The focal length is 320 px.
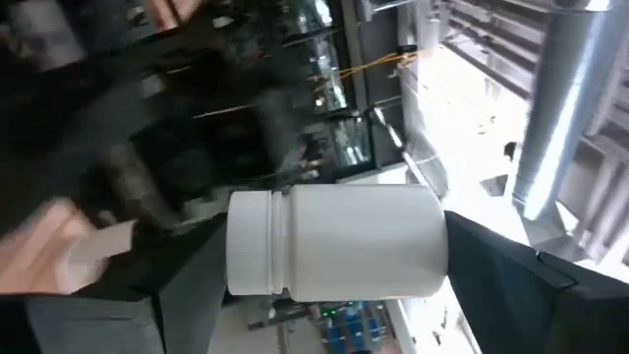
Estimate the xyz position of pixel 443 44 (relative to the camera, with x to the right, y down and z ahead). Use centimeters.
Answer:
(150.2, -149.9, 366.1)

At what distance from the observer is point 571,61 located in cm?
171.2

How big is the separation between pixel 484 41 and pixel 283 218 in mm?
3597

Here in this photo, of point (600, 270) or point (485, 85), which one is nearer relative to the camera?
point (600, 270)

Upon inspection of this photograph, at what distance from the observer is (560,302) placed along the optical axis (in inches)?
2.39

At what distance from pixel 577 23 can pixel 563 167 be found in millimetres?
1001

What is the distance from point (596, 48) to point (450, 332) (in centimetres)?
298.0

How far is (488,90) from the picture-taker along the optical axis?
3202 millimetres

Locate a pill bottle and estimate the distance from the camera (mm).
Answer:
(339,244), 97 mm

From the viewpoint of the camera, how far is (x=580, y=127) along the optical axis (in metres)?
1.980

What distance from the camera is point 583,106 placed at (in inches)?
73.81

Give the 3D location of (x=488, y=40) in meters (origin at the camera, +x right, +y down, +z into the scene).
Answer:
(1.648, -1.258, 2.975)

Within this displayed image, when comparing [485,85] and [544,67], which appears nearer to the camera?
[544,67]

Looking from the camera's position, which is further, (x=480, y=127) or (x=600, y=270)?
(x=480, y=127)

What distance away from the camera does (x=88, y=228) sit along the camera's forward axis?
624mm

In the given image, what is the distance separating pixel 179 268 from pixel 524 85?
10.717ft

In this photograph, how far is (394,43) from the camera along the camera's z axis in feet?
14.554

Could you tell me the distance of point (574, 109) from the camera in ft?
6.145
